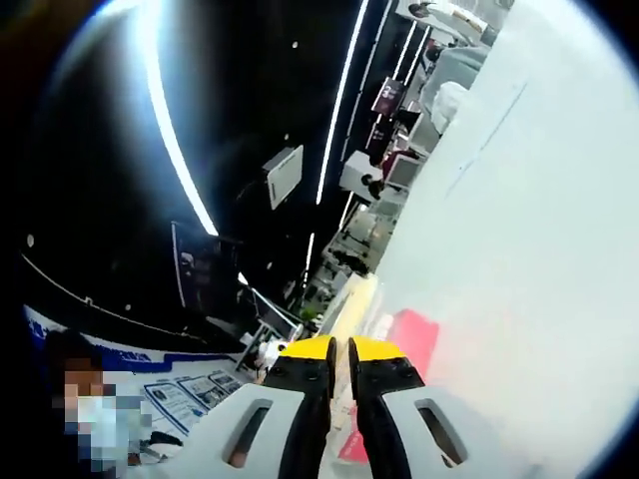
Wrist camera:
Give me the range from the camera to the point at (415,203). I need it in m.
~0.761 m.
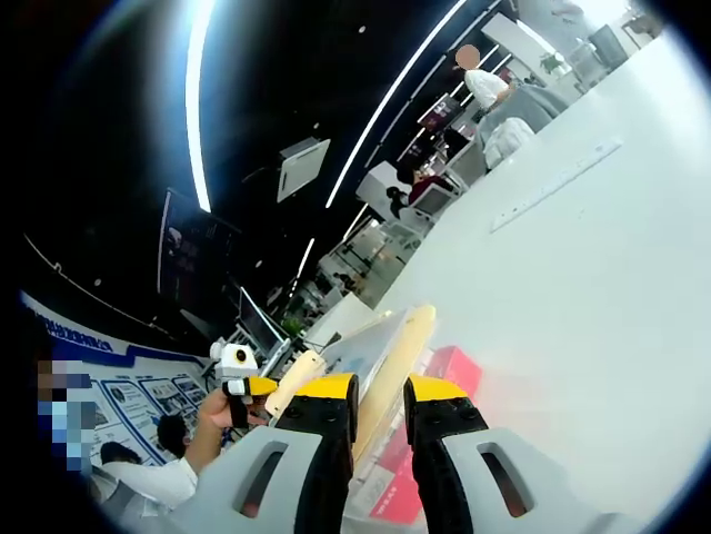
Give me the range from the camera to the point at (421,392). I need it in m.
~0.084 m.
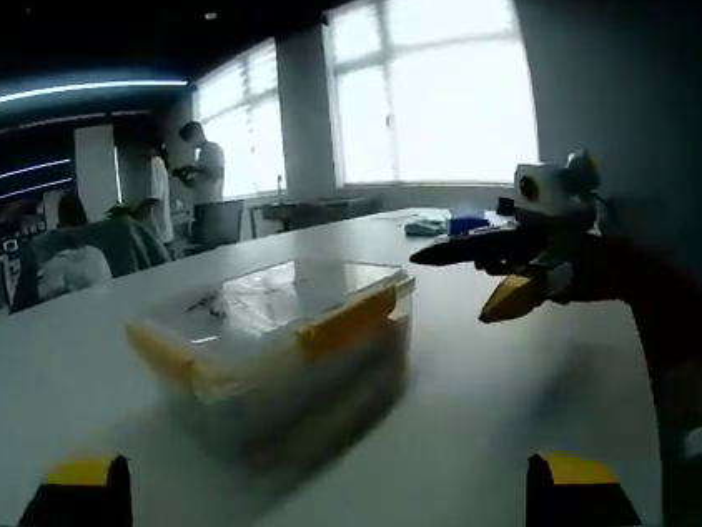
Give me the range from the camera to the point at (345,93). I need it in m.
~3.030 m.
